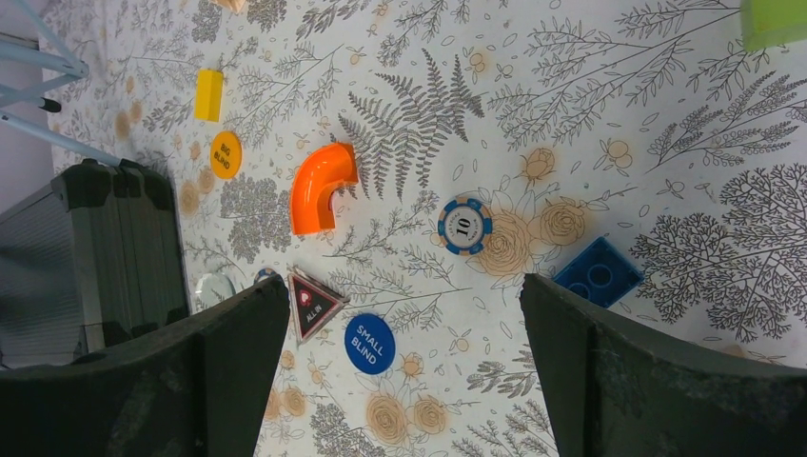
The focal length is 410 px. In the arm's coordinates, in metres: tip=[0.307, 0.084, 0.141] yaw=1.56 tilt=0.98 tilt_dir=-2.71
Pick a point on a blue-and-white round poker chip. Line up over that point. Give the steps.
Blue-and-white round poker chip: at (466, 223)
Spot straight below the gripper: (522, 256)
Offset right in the picture ≈ -0.038 m
Offset up in the picture ≈ 0.022 m
Picture right, in the arm's axes = (cos(yaw), sin(yaw)) = (cos(1.56), sin(1.56)) = (0.011, 1.000)
Picture up, in the arm's axes = (-sin(yaw), cos(yaw)) = (-1.000, 0.011)
Move = offset right · picture right + offset up · picture up = -0.038 · (0.011, 1.000) + 0.022 · (-1.000, 0.011) = (-0.022, -0.038) m
Goal = tip + move = (0.307, 0.084) + (-0.022, -0.038) = (0.285, 0.046) m
Distance to move = √((-0.022)² + (-0.038)²) = 0.044 m
Lined up to begin with (within 0.02 m)? 0.044 ≥ 0.02, so no
